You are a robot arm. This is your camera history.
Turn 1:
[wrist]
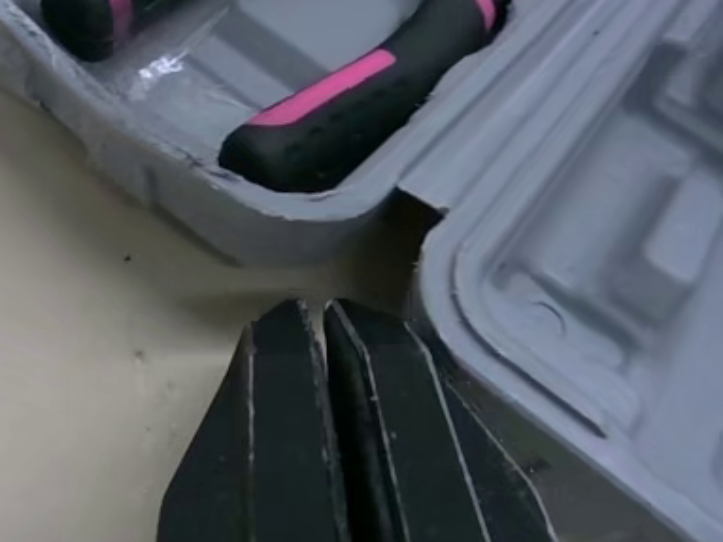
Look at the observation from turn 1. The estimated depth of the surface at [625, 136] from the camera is 13.1 centimetres.
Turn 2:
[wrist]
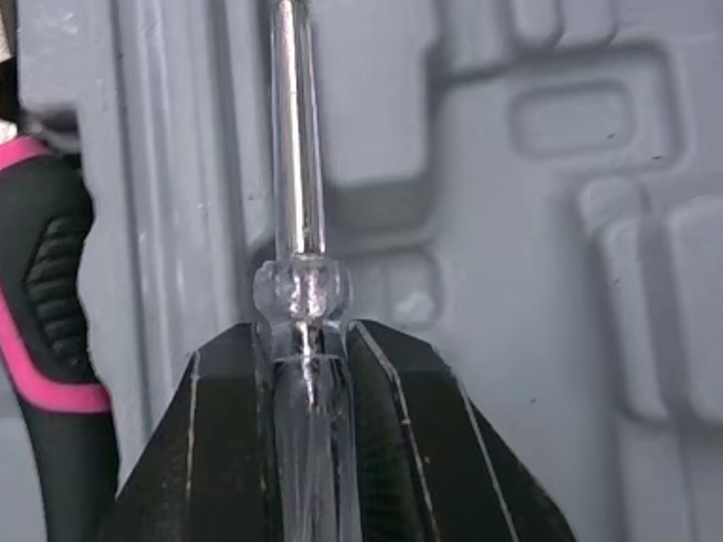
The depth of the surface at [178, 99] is 11.5 centimetres.
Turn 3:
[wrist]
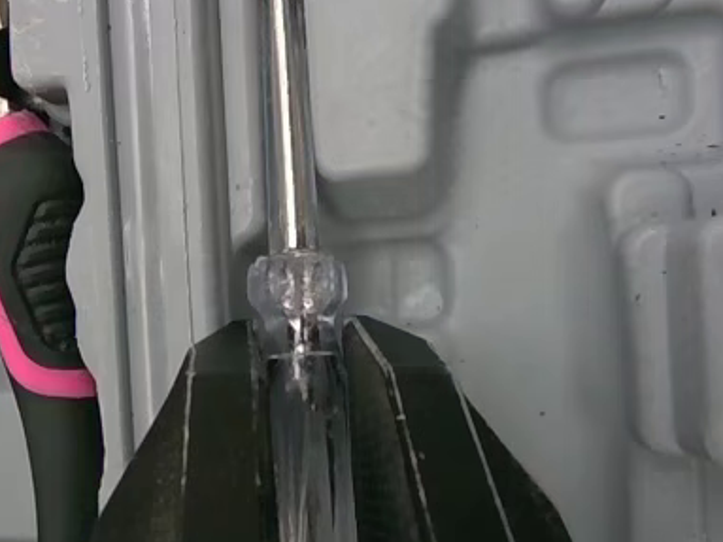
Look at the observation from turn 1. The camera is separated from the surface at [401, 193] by 9.8 centimetres.
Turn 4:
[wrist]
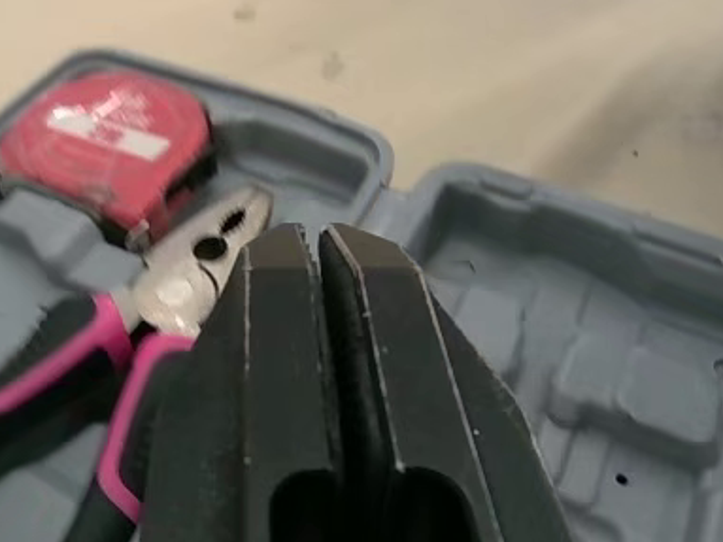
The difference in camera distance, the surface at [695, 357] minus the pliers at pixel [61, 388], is 2.8 centimetres.
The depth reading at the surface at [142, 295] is 18.5 centimetres.
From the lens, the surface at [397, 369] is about 6.6 centimetres away.
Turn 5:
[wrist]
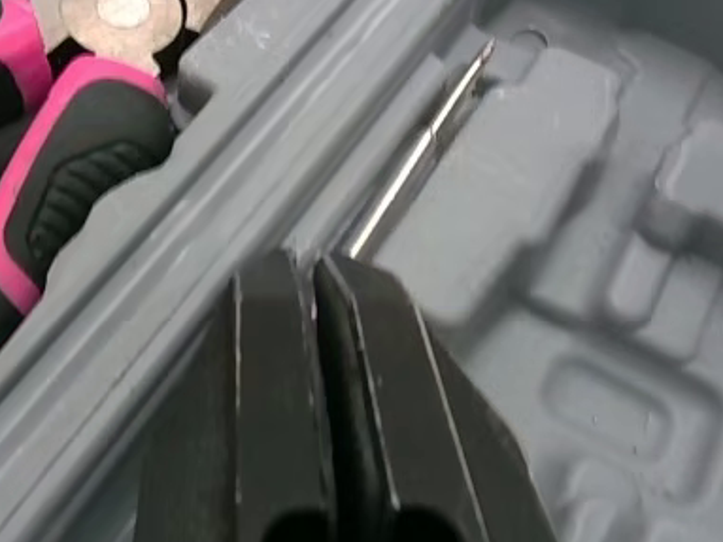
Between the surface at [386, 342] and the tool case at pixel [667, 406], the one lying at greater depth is the tool case at pixel [667, 406].
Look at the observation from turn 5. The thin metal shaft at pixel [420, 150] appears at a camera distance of 12.4 centimetres.
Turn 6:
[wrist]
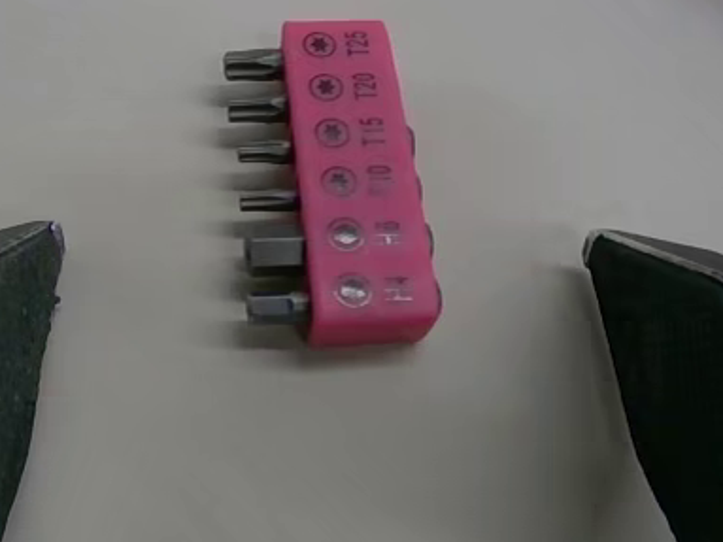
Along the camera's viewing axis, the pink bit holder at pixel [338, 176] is 10.3 centimetres out.
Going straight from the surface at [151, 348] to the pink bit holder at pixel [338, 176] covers 3.5 centimetres.
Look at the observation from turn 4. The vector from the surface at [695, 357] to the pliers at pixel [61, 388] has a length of 15.4 centimetres.
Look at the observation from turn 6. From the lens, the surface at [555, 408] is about 10.3 centimetres away.
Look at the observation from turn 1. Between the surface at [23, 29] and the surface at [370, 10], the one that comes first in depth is the surface at [23, 29].
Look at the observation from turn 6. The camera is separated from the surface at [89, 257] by 10.2 centimetres.
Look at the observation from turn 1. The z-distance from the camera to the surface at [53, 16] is 10.7 centimetres.
